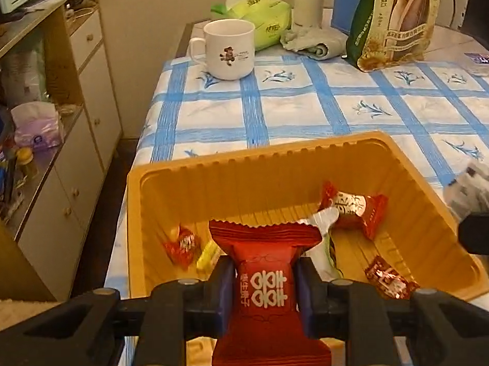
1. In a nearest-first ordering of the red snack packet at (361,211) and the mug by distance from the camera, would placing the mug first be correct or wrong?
wrong
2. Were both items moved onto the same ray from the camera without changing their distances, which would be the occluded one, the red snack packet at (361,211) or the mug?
the mug
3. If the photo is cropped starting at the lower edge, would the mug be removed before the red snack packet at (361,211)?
no
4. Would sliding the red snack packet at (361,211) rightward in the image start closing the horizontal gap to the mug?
no
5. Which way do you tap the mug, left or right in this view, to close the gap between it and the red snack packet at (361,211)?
right
